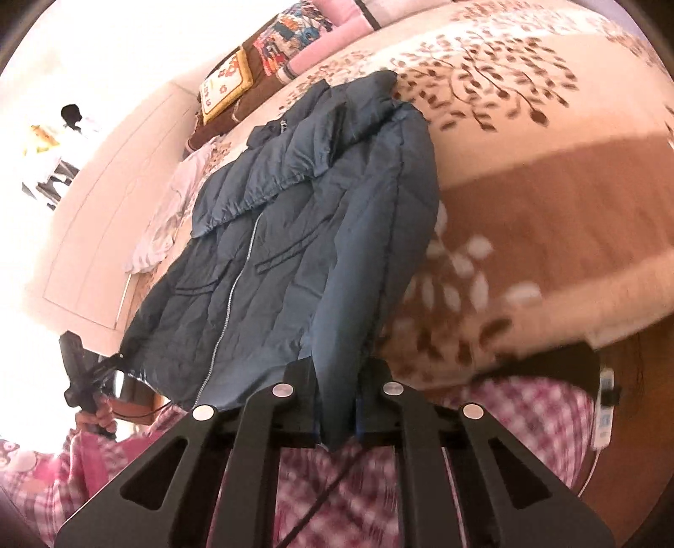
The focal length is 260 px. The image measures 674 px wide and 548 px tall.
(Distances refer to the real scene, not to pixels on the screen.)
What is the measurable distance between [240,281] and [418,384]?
25.7cm

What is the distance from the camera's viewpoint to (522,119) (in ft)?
0.649

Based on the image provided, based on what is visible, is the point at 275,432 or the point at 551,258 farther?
the point at 551,258

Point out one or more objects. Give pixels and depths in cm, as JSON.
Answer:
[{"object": "jacket", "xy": [303, 235], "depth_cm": 29.1}]

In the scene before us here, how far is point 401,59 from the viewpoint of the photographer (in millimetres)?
402

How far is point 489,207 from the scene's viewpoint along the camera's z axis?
20.1 centimetres

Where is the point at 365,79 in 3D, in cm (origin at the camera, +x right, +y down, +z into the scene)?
(4.4, -28.0, 29.4)

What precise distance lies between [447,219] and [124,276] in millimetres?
1245

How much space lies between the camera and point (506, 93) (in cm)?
22.1

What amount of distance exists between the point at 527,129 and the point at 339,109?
226 mm

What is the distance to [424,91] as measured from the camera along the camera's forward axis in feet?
1.040

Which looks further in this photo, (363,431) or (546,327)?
(546,327)

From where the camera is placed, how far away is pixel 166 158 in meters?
1.155

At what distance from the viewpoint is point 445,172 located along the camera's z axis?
244mm

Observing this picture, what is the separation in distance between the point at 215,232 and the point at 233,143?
62.1 centimetres

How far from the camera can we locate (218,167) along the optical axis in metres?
0.834

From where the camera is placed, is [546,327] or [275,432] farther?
[546,327]

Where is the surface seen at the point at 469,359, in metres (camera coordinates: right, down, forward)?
(0.104, 0.064, 0.173)
